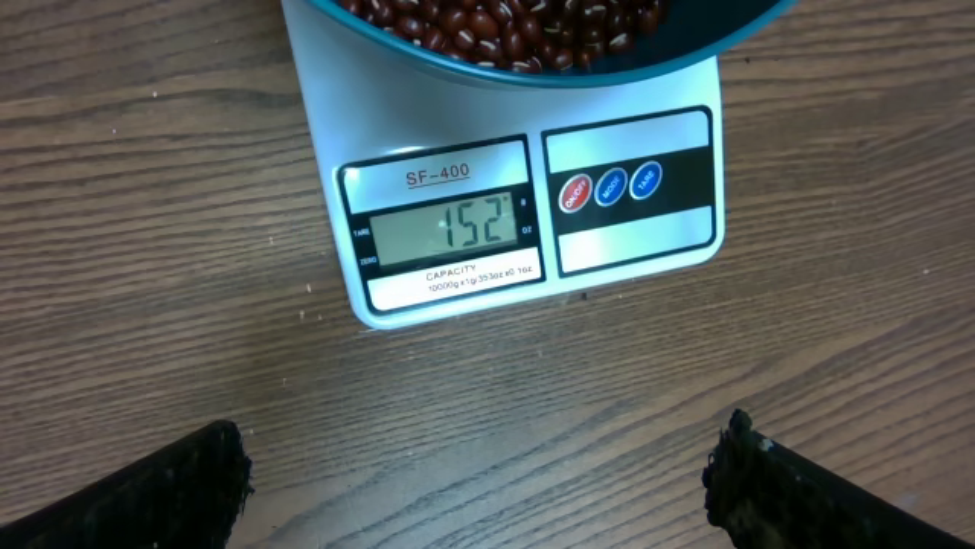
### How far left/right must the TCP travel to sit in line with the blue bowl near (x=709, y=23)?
That's 5.7 cm right.

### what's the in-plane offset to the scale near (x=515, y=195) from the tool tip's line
It needs 1.0 cm right and 1.8 cm up.

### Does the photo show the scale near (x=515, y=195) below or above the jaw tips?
In the photo, the scale near (x=515, y=195) is above the jaw tips.

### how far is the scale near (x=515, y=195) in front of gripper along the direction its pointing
About 10.8 cm along the axis.

